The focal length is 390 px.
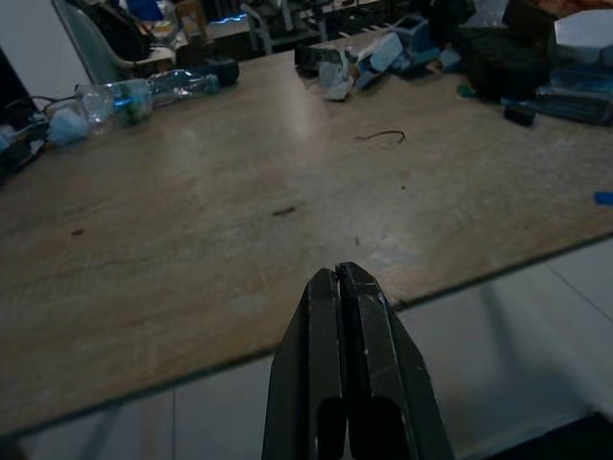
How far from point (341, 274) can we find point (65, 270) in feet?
0.942

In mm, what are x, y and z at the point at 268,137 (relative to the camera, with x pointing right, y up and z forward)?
(-46, 101, 443)

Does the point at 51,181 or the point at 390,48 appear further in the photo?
the point at 390,48

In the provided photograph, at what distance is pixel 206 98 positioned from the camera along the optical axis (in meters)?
0.591

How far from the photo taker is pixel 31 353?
0.810ft

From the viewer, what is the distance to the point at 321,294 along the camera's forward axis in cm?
9.2

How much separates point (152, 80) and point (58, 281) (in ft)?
1.328

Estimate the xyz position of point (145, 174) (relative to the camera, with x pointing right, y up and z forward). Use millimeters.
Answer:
(-174, 56, 418)

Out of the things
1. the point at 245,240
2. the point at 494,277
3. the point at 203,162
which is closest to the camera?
the point at 494,277

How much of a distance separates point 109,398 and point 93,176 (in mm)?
296

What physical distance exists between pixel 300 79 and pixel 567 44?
338 millimetres

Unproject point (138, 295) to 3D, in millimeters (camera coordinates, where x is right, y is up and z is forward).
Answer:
(-118, -47, 272)

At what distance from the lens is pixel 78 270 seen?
30.4 cm

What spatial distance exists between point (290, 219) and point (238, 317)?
9.7cm

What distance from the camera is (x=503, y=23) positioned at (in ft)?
1.667

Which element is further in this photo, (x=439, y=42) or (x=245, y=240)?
(x=439, y=42)

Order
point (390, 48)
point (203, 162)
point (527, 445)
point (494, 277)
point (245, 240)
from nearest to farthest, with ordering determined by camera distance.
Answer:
point (494, 277) < point (245, 240) < point (203, 162) < point (390, 48) < point (527, 445)

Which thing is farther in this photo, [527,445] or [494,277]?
[527,445]

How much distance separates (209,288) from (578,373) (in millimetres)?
952

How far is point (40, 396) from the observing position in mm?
222

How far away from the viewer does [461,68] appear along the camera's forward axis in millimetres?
514

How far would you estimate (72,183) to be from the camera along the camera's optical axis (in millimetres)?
429

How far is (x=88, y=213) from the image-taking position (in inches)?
14.68
